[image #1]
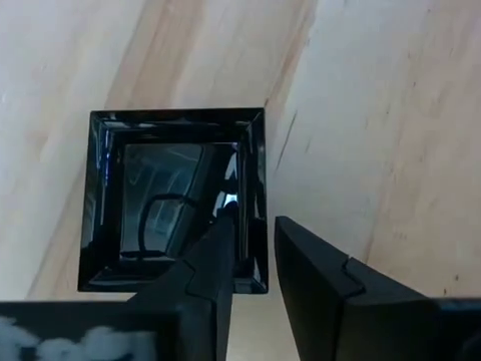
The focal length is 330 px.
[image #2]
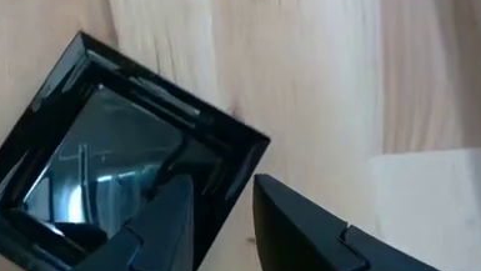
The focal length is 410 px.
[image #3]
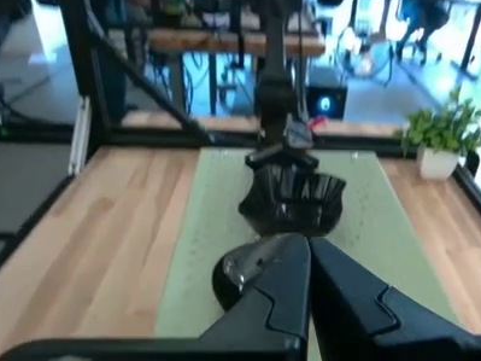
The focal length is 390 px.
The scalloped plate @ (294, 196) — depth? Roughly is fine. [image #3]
Approx. 14 in

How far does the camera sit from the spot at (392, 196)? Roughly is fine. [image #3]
Approx. 17 in

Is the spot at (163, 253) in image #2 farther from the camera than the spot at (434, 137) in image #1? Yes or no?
No

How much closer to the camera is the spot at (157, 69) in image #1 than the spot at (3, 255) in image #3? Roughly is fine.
17 in

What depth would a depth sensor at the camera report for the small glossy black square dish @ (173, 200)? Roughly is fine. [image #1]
Approx. 5 in

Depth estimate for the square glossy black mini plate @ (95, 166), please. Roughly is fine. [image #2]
Approx. 5 in

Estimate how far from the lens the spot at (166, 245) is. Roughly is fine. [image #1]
Approx. 4 in

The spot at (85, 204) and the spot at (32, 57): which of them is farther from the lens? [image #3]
The spot at (32, 57)

